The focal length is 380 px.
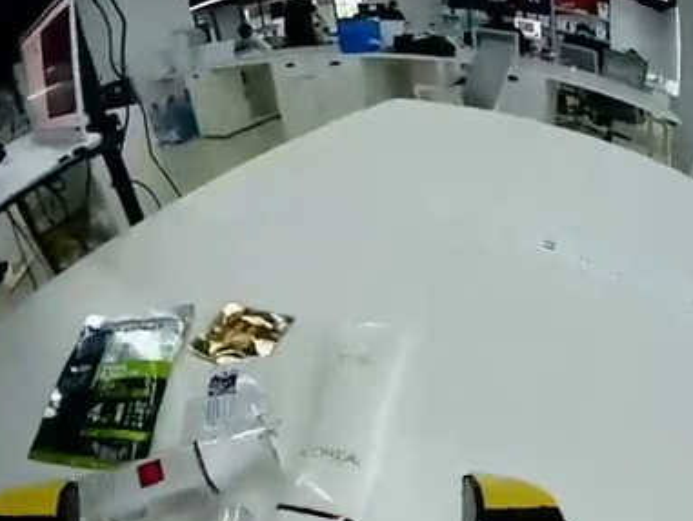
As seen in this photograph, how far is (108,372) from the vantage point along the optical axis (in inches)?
10.14

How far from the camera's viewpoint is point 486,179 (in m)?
0.52

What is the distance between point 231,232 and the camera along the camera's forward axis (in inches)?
17.12

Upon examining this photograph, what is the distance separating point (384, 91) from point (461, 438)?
273.2 cm

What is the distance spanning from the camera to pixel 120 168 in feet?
2.10

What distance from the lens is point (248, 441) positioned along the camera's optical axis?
189mm

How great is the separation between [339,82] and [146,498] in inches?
104.88

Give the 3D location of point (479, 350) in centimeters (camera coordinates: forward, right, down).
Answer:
(26.6, 9.9, 6.2)

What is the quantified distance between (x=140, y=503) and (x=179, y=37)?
4120mm

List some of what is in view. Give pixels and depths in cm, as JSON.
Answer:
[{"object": "white counter", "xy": [291, 79], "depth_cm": 263.3}]

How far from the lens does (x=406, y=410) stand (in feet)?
0.75

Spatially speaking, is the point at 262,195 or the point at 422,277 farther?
the point at 262,195

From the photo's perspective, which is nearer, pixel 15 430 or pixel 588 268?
pixel 15 430

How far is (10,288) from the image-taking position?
1202 millimetres

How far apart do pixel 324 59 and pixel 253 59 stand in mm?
902

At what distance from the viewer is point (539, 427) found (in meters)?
0.21

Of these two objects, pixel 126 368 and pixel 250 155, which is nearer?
pixel 126 368

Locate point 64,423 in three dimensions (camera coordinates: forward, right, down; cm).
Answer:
(21.5, -21.1, 12.0)
